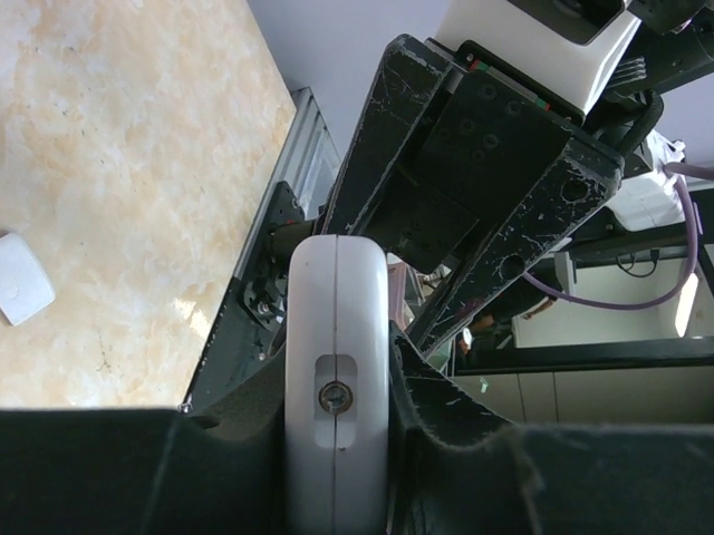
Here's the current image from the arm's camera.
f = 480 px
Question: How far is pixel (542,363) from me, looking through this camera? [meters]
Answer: 4.183

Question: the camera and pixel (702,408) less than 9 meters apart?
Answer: yes

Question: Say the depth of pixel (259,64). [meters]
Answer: 0.621

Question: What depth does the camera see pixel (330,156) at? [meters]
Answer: 0.825

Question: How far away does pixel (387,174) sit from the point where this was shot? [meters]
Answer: 0.172

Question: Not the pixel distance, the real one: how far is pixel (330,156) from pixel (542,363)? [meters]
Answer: 3.879

